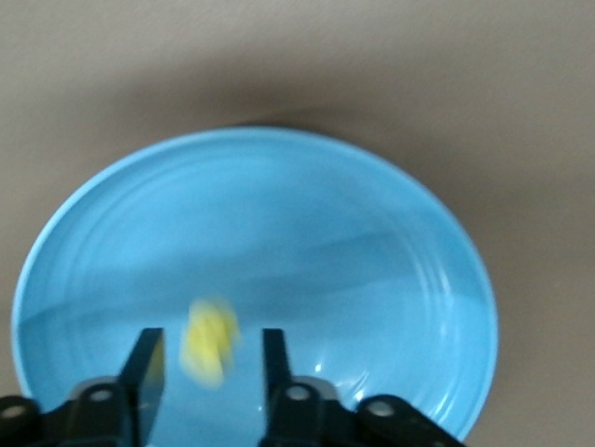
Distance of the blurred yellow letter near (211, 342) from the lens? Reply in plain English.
I'd estimate 0.208 meters.
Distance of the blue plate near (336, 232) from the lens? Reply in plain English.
I'd estimate 0.194 meters.
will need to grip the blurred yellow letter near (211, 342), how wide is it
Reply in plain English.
I'd say 0.022 meters.
